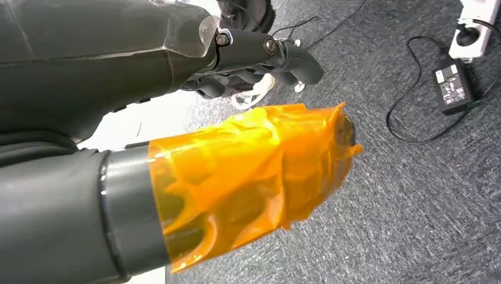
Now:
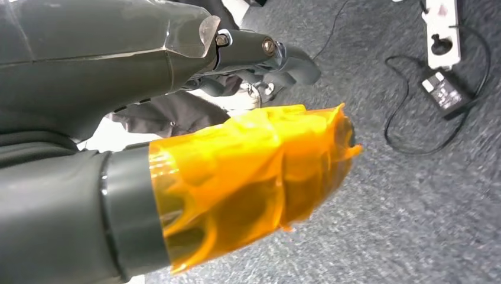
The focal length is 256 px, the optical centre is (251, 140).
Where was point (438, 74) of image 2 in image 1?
[453, 66]
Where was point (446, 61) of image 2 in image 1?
[468, 53]
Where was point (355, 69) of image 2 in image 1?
[381, 42]
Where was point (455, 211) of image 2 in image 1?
[423, 198]
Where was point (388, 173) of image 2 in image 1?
[379, 152]
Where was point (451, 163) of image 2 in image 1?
[435, 156]
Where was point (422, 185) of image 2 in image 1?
[404, 170]
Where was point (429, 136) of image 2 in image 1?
[426, 126]
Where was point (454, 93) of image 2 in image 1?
[460, 90]
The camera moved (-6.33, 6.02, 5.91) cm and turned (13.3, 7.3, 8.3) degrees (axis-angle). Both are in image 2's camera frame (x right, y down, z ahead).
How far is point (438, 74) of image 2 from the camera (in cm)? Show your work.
In image 1: (453, 66)
Lens distortion: small
With the camera's turn undone = (453, 66) rotated by (-13.3, -7.3, -8.3) degrees = (390, 108)
Parallax in x = 390 - 438 = -48 px
Pixels from centre = 390 - 251 = 139 px
Depth = (focal length × move right - pixels from centre × move ahead) / parallax = (256 × (-6.33) - 139 × 5.91) / (-48) = (-1620.48 - 821.49) / (-48) = -2441.97 / (-48) = 50.9 cm
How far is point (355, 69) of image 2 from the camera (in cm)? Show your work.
In image 1: (381, 42)
Lens distortion: small
With the camera's turn undone = (381, 42) rotated by (-13.3, -7.3, -8.3) degrees = (326, 95)
Parallax in x = 326 - 355 = -29 px
Pixels from centre = 326 - 251 = 75 px
Depth = (focal length × move right - pixels from centre × move ahead) / parallax = (256 × (-6.33) - 75 × 5.91) / (-29) = (-1620.48 - 443.25) / (-29) = -2063.73 / (-29) = 71.2 cm
